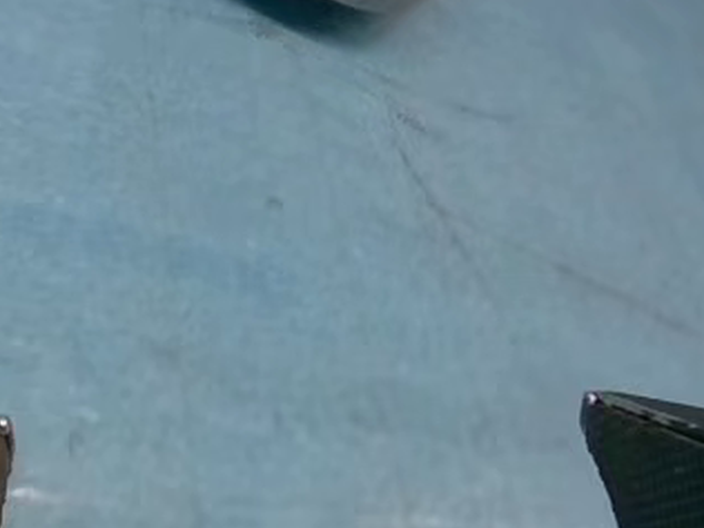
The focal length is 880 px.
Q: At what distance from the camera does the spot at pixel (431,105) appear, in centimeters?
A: 23 cm
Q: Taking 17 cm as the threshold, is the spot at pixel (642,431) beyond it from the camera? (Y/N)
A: N
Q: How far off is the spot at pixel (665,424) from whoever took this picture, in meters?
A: 0.09 m
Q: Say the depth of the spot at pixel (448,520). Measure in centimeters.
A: 15 cm
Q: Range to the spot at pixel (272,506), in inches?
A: 5 in
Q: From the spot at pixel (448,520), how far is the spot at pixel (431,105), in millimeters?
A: 111 mm
